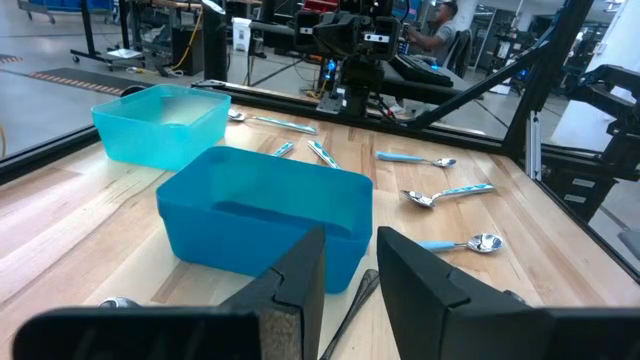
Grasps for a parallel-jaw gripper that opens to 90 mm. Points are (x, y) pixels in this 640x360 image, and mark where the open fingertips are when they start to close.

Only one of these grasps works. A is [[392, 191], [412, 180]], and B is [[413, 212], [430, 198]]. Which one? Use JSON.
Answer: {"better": "B", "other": "misses"}

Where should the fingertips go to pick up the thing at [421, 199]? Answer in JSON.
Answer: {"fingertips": [[394, 195], [440, 209]]}

